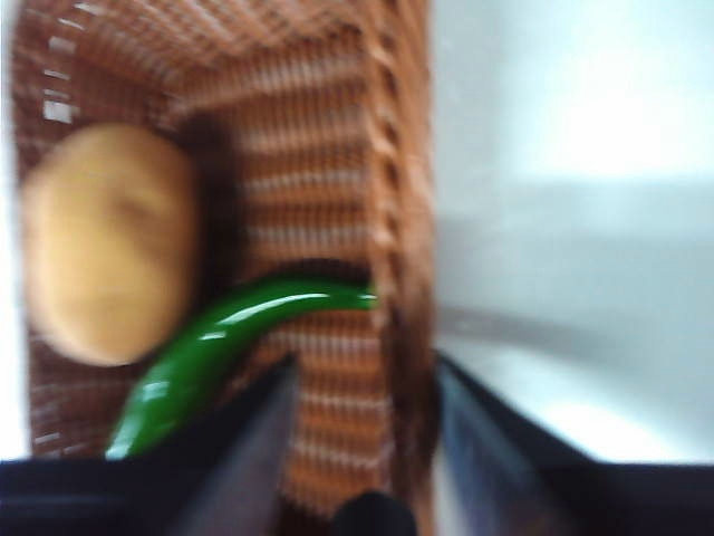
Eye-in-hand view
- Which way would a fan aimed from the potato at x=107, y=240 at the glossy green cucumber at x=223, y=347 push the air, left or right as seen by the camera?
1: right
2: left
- 1: right
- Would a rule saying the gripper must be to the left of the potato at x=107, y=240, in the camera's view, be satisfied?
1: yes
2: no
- 2: no
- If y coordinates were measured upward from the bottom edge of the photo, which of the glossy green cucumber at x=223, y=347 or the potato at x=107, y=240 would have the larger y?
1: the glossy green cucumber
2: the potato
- 2: the potato
